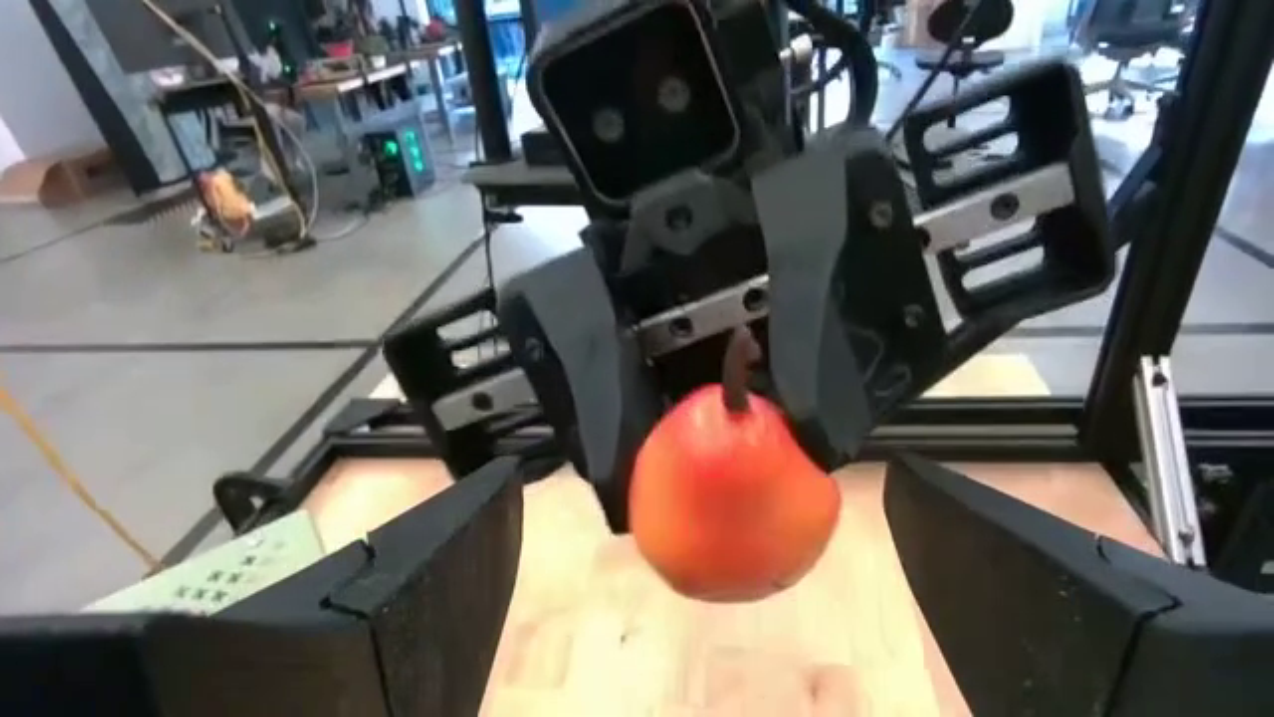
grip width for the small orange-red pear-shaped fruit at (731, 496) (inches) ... 1.1
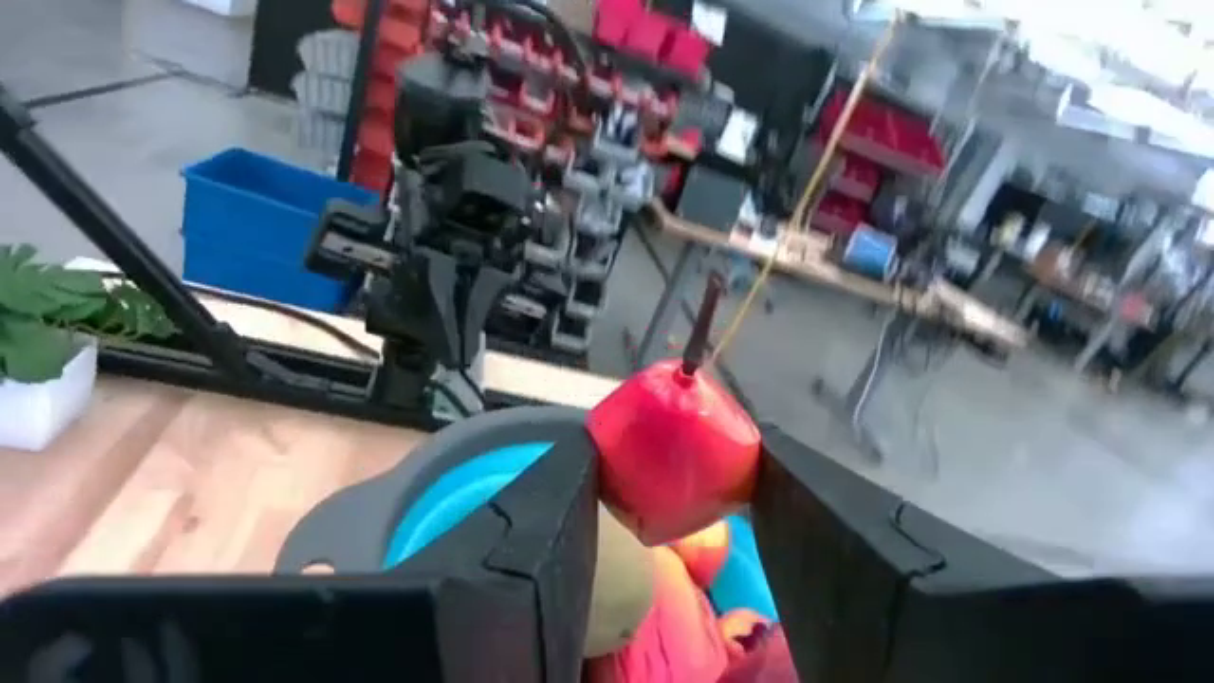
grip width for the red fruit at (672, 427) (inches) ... 1.0
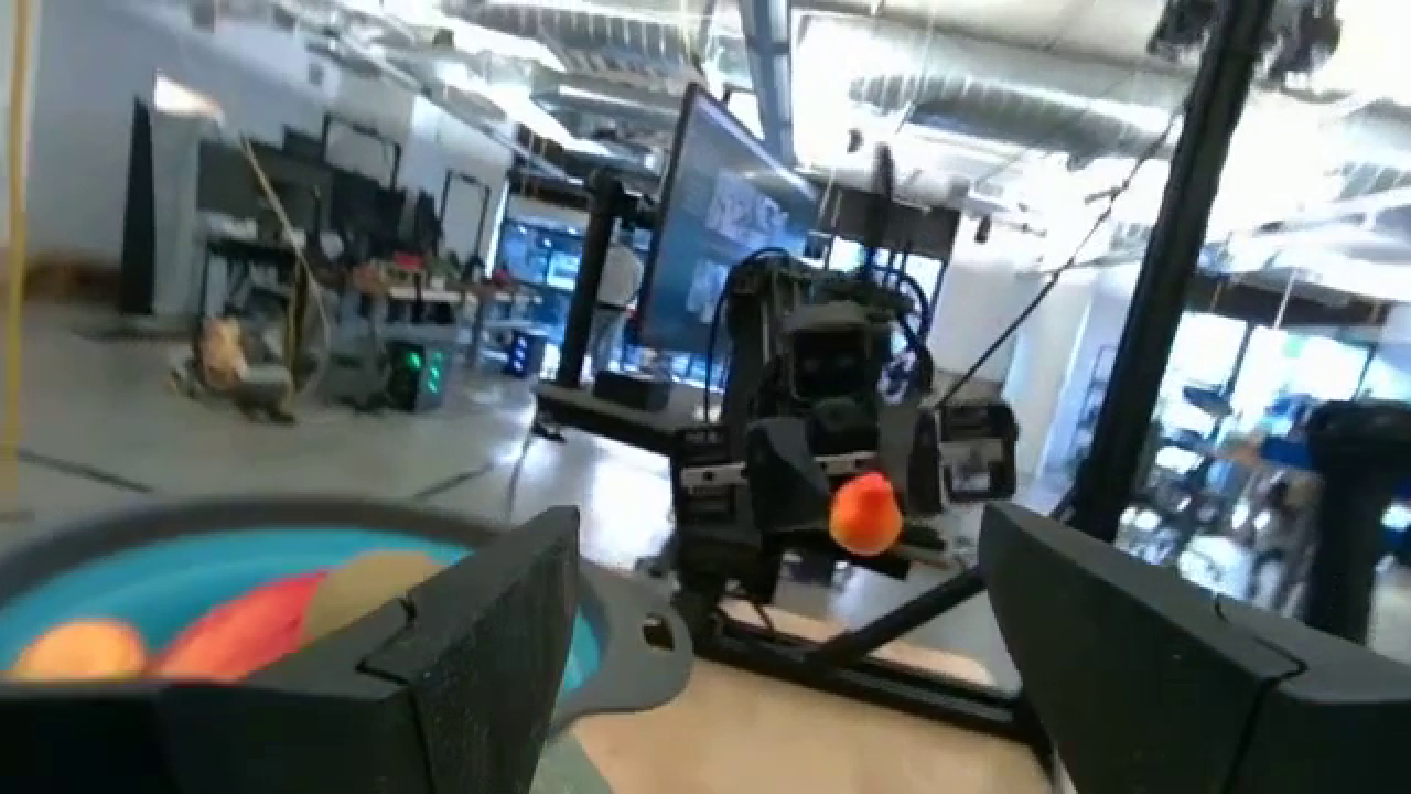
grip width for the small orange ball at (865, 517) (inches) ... 1.2
